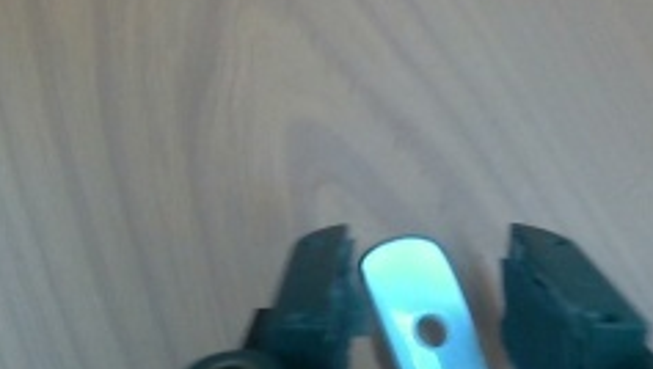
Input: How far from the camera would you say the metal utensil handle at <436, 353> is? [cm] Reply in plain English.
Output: The depth of the metal utensil handle at <436, 353> is 11 cm.
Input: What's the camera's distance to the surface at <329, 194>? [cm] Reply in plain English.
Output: Measured from the camera, the surface at <329, 194> is 13 cm away.
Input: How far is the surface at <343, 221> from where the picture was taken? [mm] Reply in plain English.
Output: The surface at <343, 221> has a depth from the camera of 126 mm.
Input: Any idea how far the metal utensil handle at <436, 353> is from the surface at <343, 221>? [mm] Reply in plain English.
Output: Measured point to point, the metal utensil handle at <436, 353> and the surface at <343, 221> are 33 mm apart.
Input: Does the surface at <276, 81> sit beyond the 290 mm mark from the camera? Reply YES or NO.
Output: NO.
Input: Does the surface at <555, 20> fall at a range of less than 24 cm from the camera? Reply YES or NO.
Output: YES.
